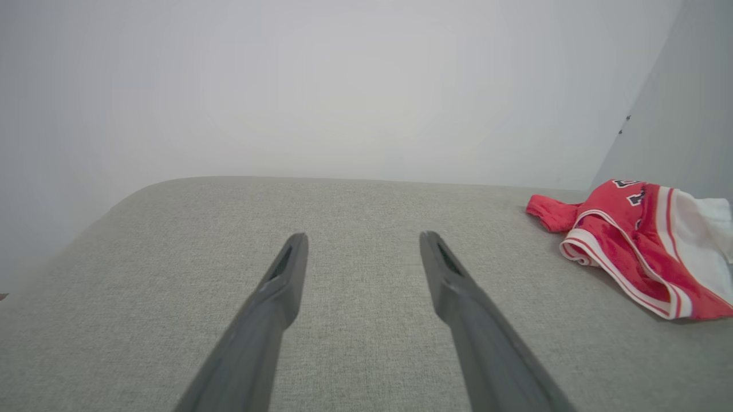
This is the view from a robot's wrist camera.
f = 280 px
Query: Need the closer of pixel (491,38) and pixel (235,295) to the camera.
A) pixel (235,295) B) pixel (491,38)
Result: A) pixel (235,295)
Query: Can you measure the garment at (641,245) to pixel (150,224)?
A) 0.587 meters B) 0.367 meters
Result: A) 0.587 meters
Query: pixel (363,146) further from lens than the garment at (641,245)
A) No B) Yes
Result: B) Yes
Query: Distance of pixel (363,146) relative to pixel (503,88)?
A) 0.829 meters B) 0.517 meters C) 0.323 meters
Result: C) 0.323 meters
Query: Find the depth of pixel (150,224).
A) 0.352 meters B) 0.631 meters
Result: A) 0.352 meters
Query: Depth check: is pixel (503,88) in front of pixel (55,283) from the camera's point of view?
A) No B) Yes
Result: A) No
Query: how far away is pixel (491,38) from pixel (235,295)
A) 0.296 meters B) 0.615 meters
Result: B) 0.615 meters
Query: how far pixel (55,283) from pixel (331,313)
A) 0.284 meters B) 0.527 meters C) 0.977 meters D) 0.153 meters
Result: A) 0.284 meters
